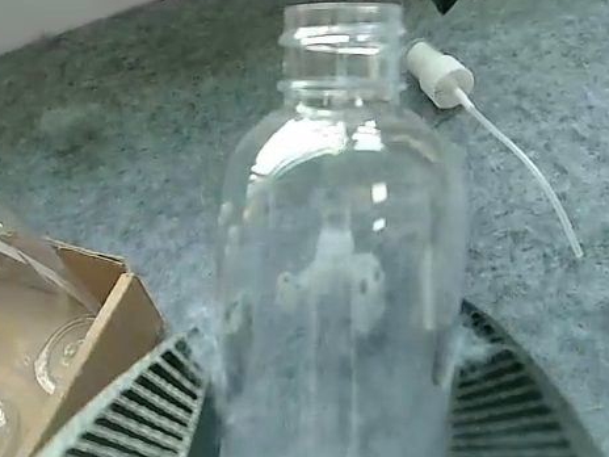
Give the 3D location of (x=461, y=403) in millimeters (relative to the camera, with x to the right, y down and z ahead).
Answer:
(26, 30, 102)

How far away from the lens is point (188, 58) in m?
0.38

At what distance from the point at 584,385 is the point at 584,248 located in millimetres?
61

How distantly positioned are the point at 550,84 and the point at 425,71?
0.211 ft

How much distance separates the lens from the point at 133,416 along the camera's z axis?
99 millimetres

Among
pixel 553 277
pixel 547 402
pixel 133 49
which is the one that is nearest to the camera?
pixel 547 402

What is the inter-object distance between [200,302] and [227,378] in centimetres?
15.5

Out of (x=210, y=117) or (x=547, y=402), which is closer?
(x=547, y=402)

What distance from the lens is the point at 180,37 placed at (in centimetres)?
39.1

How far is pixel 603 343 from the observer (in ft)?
0.75

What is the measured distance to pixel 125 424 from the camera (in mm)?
97

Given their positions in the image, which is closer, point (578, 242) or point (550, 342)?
point (550, 342)

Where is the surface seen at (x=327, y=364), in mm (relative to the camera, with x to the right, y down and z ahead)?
(4, 23, 103)

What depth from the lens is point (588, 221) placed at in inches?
10.26

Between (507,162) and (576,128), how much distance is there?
3.9 cm

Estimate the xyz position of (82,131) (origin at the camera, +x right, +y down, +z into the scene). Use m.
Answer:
(-0.133, -0.058, 0.348)

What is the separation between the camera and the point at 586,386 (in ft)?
0.72

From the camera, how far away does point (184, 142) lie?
1.079 feet

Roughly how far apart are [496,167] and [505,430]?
209 millimetres

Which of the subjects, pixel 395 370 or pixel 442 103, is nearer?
pixel 395 370

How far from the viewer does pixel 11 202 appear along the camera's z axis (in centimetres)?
31.9

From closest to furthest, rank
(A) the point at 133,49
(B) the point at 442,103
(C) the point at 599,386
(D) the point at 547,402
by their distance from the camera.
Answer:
(D) the point at 547,402
(C) the point at 599,386
(B) the point at 442,103
(A) the point at 133,49

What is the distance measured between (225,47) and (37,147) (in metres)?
0.13
